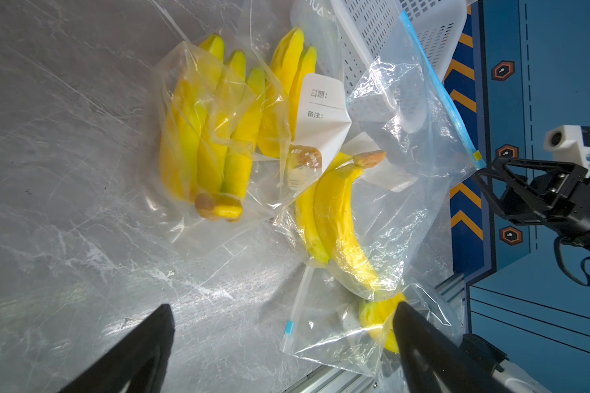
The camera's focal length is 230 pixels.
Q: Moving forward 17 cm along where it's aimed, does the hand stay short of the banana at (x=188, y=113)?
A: No
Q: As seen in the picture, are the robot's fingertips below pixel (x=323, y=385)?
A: No
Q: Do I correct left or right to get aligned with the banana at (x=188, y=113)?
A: left
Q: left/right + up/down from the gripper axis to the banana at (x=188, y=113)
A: Left 7.1 cm and up 5.9 cm
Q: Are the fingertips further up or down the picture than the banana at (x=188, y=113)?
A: Down
